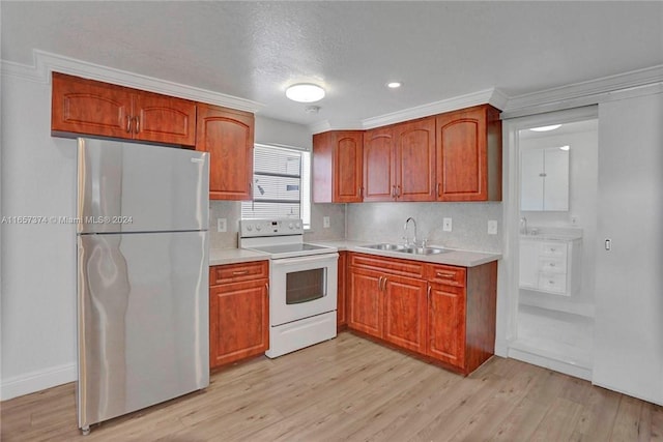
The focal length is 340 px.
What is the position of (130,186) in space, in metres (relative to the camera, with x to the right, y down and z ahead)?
(-1.22, -0.21, 2.08)

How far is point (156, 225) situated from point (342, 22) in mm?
1625

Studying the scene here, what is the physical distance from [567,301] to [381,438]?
3.46 m

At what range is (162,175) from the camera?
2.20 metres

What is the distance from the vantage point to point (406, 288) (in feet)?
10.1

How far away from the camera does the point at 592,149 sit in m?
4.04

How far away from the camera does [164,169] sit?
7.24ft

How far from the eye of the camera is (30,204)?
242 cm

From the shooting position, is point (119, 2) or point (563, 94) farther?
point (563, 94)

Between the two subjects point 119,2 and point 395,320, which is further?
point 395,320

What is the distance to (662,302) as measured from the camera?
2.30 metres

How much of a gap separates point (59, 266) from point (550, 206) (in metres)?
5.15

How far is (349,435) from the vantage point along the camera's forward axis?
6.60 ft

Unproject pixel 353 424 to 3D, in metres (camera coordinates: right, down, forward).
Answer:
(0.14, 1.26, 2.11)

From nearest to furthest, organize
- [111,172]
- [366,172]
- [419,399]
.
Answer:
1. [111,172]
2. [419,399]
3. [366,172]

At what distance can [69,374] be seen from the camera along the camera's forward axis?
2.58m

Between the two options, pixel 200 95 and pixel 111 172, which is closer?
pixel 111 172

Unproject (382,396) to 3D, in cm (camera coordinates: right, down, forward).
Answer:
(36, 125, 242)

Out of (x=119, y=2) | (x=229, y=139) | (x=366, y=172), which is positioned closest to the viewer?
(x=119, y=2)

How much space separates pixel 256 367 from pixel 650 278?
2.96 metres

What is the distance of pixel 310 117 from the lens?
11.8 ft

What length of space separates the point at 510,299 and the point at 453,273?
0.83 metres

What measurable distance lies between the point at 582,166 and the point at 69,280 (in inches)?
210
